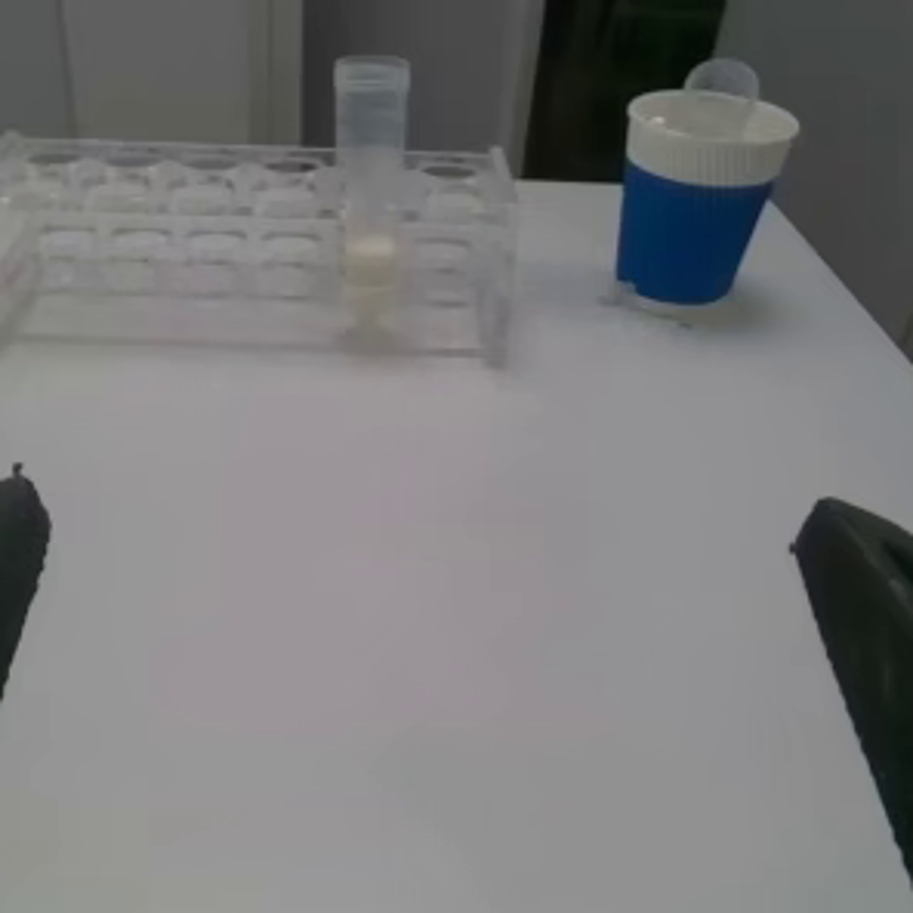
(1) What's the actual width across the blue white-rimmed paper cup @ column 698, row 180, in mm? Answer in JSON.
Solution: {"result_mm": 64}
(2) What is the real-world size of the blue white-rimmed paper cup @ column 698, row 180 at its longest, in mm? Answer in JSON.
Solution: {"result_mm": 96}
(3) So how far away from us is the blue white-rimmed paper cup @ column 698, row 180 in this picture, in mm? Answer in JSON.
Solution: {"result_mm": 455}
